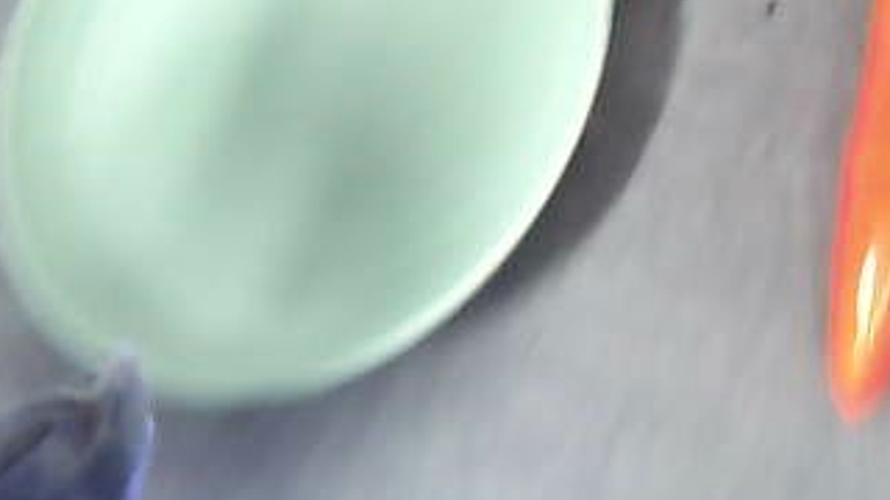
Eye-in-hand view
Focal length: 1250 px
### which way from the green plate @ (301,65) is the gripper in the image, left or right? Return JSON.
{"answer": "right"}

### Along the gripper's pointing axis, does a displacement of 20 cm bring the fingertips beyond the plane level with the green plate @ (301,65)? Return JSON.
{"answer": false}

